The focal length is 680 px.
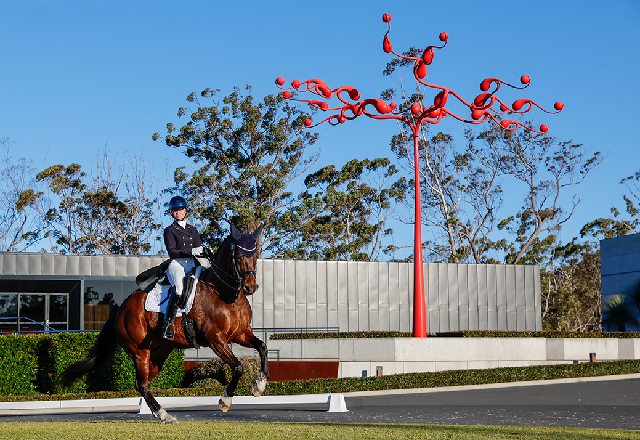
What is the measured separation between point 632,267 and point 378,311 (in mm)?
23377

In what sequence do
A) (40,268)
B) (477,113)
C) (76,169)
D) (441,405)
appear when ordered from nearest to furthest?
(441,405) < (477,113) < (40,268) < (76,169)

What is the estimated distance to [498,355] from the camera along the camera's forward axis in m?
24.2

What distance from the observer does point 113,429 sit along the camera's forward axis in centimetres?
902

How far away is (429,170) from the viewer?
4744 centimetres

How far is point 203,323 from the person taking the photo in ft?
30.4

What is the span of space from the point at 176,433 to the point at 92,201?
131 feet

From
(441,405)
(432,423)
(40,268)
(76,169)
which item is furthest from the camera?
(76,169)

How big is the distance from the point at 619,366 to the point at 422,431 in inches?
586

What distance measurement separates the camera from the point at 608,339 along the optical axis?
25766mm

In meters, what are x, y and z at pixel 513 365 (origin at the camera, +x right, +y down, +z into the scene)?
(6.92, 5.19, 24.27)

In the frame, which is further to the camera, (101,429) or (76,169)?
(76,169)

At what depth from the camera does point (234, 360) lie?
361 inches

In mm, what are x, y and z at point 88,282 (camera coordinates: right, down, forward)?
(-10661, 2878, 31203)

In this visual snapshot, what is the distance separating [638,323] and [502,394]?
66.1ft

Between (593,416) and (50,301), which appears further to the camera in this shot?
(50,301)

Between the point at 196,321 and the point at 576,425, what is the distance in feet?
20.2

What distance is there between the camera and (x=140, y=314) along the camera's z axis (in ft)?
32.7

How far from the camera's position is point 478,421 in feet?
36.9

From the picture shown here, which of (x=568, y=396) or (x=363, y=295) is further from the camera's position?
(x=363, y=295)

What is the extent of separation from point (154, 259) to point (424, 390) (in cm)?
1654

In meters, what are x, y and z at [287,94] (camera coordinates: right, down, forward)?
(-1.03, -4.02, 21.77)

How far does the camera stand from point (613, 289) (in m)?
48.8
